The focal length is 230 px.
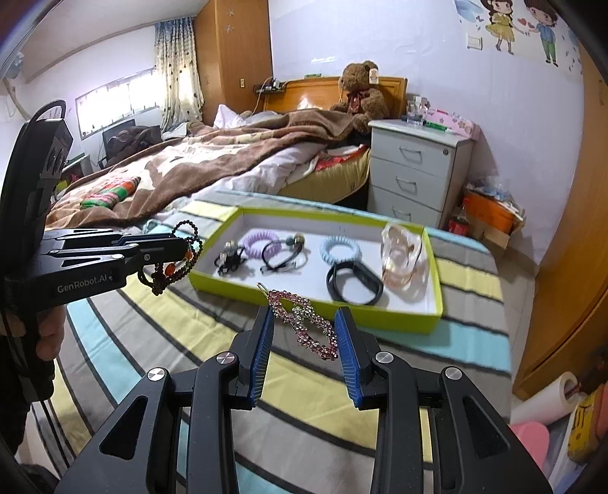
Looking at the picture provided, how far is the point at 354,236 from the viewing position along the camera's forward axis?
32.5 cm

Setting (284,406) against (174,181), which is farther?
(174,181)

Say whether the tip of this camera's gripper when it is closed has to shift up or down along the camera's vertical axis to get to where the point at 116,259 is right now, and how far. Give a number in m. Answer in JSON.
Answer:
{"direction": "up", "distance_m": 0.034}

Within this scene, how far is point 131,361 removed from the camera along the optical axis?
7.17 inches

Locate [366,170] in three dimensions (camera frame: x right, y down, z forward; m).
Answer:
(0.301, -0.395, 1.014)

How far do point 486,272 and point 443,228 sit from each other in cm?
80.7

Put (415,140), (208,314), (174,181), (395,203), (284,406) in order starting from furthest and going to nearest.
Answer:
(395,203) → (415,140) → (174,181) → (208,314) → (284,406)

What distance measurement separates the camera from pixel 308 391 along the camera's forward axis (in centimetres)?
17.0

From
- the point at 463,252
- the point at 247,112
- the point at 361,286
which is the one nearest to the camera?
the point at 361,286

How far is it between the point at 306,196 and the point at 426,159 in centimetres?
51.1

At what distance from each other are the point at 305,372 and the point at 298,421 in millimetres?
45

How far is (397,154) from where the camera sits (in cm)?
85.8

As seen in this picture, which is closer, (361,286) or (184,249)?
(184,249)

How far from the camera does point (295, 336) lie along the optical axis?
21.3 centimetres

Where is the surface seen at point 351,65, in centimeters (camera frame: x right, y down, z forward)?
(26.0, -100.7, 92.1)

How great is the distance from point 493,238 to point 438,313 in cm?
98.0

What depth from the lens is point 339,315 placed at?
108 mm

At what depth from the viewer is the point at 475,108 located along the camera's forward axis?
77.4cm

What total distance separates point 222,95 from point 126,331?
2.217 meters

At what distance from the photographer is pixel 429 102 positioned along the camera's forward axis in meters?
0.963

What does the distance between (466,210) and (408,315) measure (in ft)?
3.300

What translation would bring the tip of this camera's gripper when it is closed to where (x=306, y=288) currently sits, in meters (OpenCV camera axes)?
(0.003, 0.001, 0.129)

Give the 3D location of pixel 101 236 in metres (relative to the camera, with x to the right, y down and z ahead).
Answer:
(-0.171, -0.016, 0.144)

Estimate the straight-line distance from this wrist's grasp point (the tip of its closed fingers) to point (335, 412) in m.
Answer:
0.095

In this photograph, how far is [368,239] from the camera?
31.9cm

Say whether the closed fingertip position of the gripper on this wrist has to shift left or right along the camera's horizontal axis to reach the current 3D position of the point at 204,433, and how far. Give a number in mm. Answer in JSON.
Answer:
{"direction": "left", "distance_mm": 26}

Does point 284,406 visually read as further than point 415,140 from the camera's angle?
No
